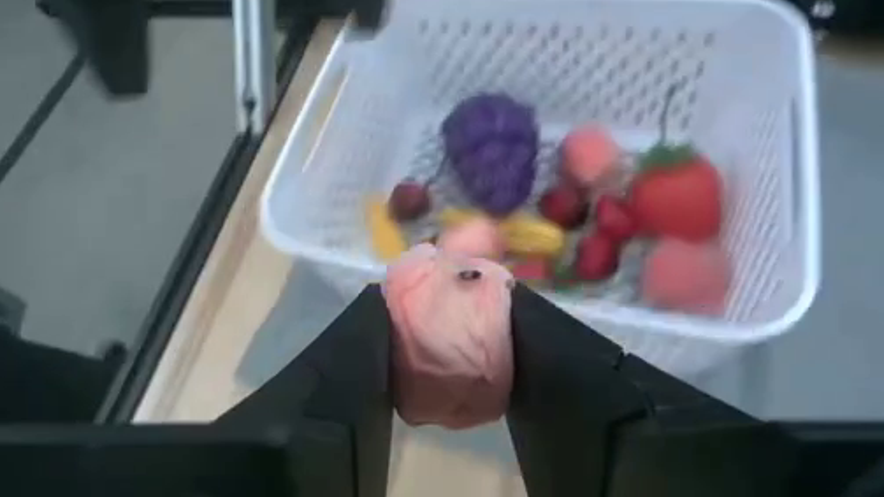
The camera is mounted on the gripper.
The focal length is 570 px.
If the gripper were to line up with the dark red fruit at pixel (x=615, y=218), would it shift left or right?
Answer: Hmm, right.
Quick one: depth of the dark red fruit at pixel (x=615, y=218)?
Answer: 262 mm from the camera.
